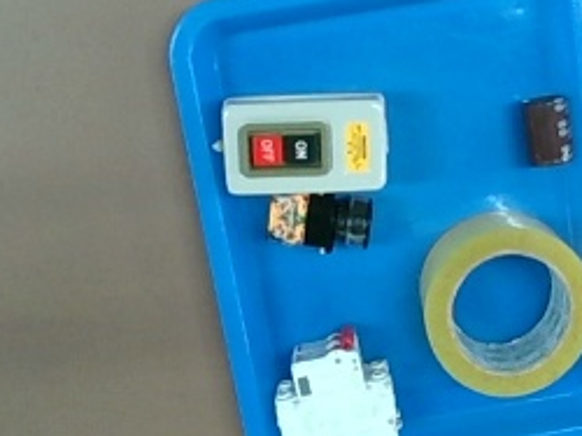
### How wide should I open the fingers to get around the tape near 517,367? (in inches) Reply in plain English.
It's about 4.6 inches across.

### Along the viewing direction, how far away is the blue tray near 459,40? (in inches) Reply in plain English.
It's roughly 22.9 inches from the lens.

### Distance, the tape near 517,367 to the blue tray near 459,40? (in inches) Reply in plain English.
Looks like 8.4 inches.

